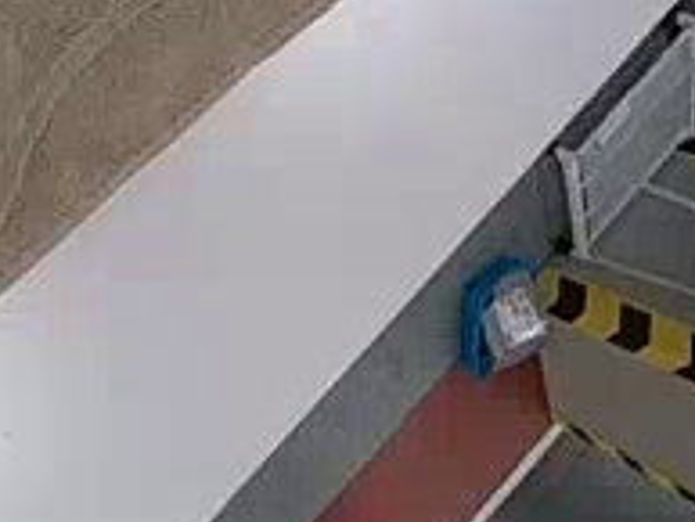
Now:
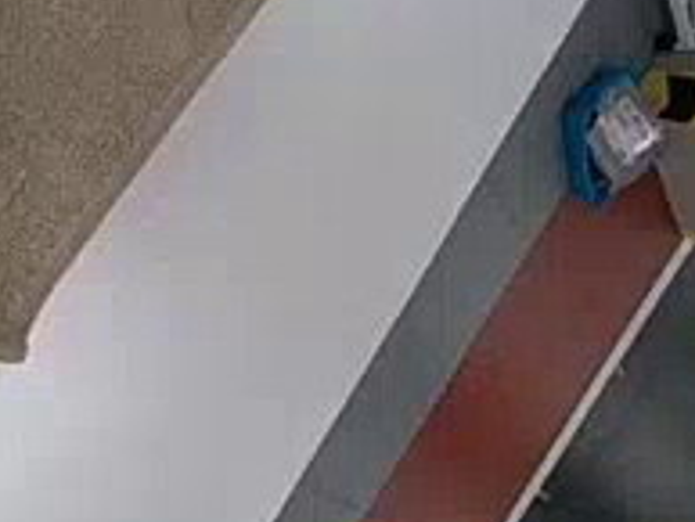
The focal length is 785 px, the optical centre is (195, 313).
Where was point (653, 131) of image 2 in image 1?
[539, 323]
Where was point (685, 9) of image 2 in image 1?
[583, 223]
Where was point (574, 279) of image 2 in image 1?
[449, 442]
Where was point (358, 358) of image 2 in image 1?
out of view
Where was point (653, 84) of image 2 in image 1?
[547, 281]
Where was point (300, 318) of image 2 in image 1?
[135, 491]
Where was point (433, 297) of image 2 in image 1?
[315, 435]
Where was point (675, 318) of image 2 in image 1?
[535, 496]
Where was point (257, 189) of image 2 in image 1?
[115, 376]
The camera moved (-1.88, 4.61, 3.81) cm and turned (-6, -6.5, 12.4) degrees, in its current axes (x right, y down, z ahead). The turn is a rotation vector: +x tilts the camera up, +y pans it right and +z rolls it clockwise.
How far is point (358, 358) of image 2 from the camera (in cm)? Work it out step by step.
In image 1: out of view, so can't triangulate
Estimated depth ≈ 40.6 cm
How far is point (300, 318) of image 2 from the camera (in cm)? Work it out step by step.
In image 1: (135, 491)
Lens distortion: small
Corrected for the turn = (135, 491) rotated by (6, 6.5, -12.4) degrees = (254, 406)
Shift in y = 406 - 318 = 88 px
Pixels from centre = 406 - 313 = 93 px
Depth = (focal length × move down - pixels from centre × move ahead) / shift = (785 × 4.61 - 93 × 3.81) / 88 = (3618.85 - 354.33) / 88 = 3264.52 / 88 = 37.1 cm
